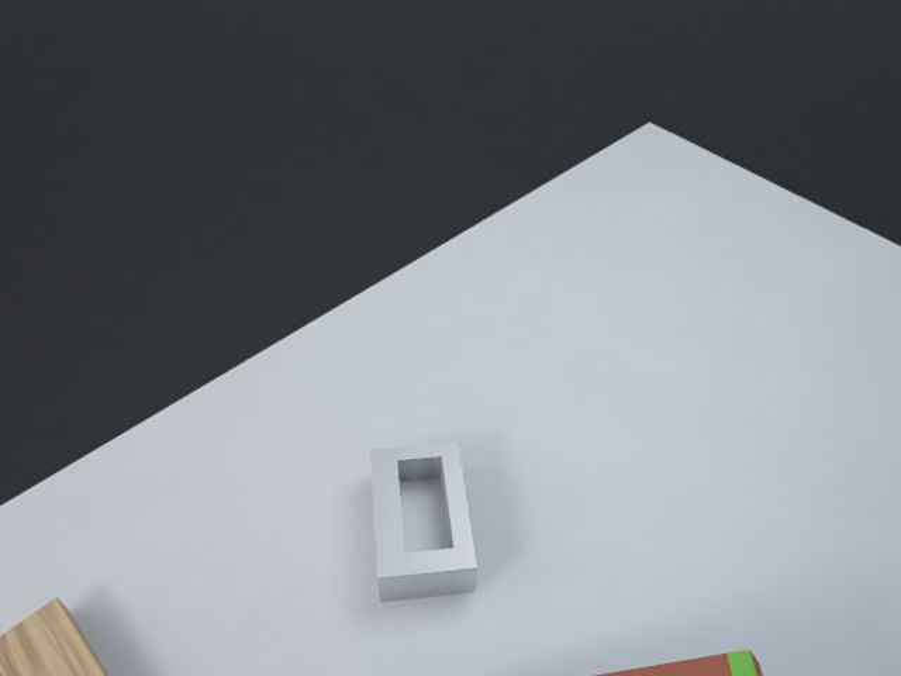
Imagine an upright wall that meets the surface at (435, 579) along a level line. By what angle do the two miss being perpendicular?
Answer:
89 degrees
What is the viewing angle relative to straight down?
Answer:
42 degrees
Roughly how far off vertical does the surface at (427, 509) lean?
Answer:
90 degrees
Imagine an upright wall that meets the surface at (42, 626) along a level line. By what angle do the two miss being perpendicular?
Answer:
0 degrees
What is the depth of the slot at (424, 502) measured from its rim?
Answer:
0.020 meters
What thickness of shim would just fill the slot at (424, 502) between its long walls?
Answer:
0.022 meters
